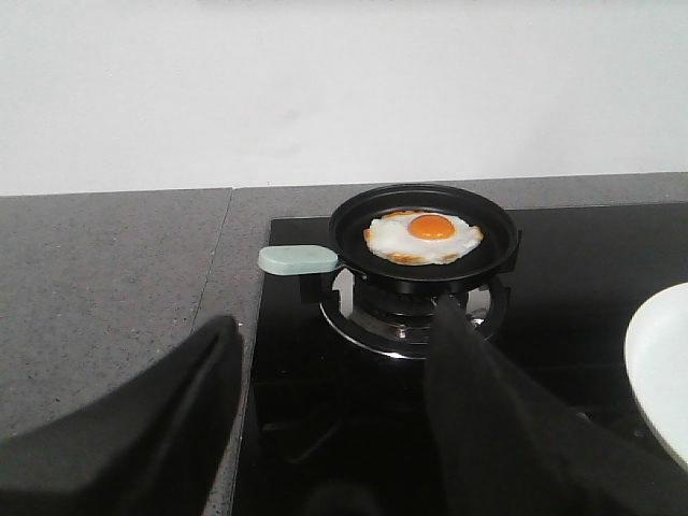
Measured in 3D, the distance from point 548,377 to point 75,472 is 42.3 centimetres.
The nearer to the camera, of point 75,472 and point 29,117, is point 75,472.
A straight line from point 232,163 to point 541,410 would be 68.8 centimetres long.
The distance from the camera to point 548,377 comes out to 42.8 centimetres.
Along the camera's viewing axis, point 108,467 is 6.4 centimetres out.
